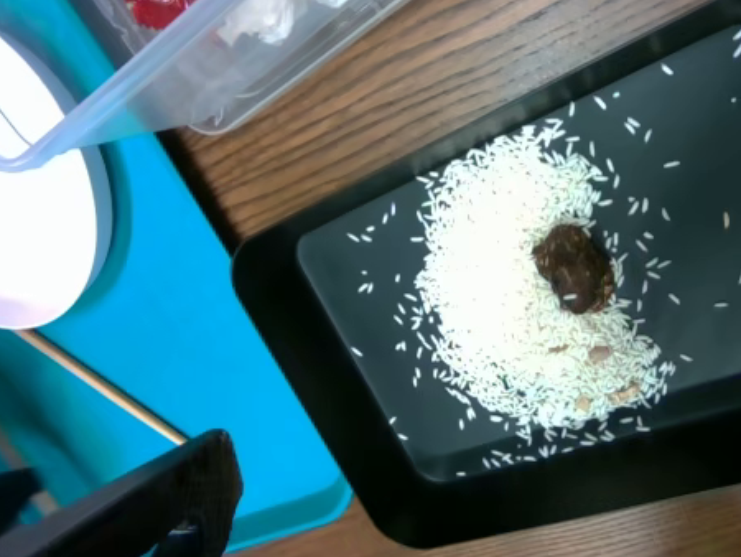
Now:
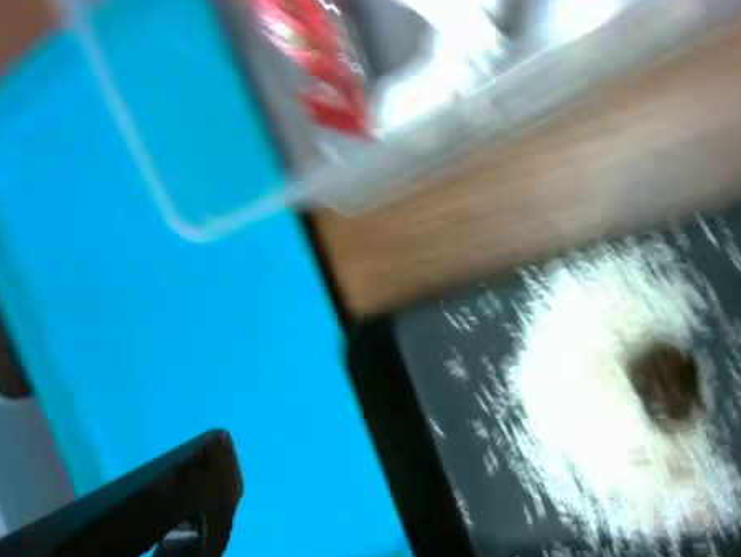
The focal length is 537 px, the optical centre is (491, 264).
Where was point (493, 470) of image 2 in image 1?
[417, 382]
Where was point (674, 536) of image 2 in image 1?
[602, 415]
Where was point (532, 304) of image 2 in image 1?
[429, 203]
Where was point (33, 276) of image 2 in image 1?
out of view
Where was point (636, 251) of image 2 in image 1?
[527, 129]
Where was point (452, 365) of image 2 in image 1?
[358, 280]
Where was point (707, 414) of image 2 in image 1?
[618, 290]
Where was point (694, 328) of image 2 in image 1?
[595, 204]
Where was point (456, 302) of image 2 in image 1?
[350, 211]
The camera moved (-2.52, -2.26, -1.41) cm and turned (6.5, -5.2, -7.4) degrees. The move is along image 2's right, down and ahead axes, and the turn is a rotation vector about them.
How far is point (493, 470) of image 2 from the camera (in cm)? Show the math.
Match in image 1: (417, 382)
Lens distortion: small
With the camera's turn undone = (417, 382) rotated by (-6.5, 5.2, 7.4) degrees = (446, 438)
Shift in x = 446 - 493 = -47 px
Pixels from centre = 446 - 491 = -45 px
Depth = (focal length * move right - pixels from centre * move ahead) / shift = (537 * (-2.52) - (-45) * (-1.41)) / (-47) = (-1353.24 - 63.45) / (-47) = -1416.69 / (-47) = 30.1 cm
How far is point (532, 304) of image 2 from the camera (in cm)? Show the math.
Match in image 1: (429, 203)
Lens distortion: small
With the camera's turn undone = (429, 203) rotated by (-6.5, 5.2, 7.4) degrees = (483, 260)
Shift in x = 483 - 532 = -49 px
Pixels from centre = 483 - 491 = -8 px
Depth = (focal length * move right - pixels from centre * move ahead) / shift = (537 * (-2.52) - (-8) * (-1.41)) / (-49) = (-1353.24 - 11.28) / (-49) = -1364.52 / (-49) = 27.8 cm
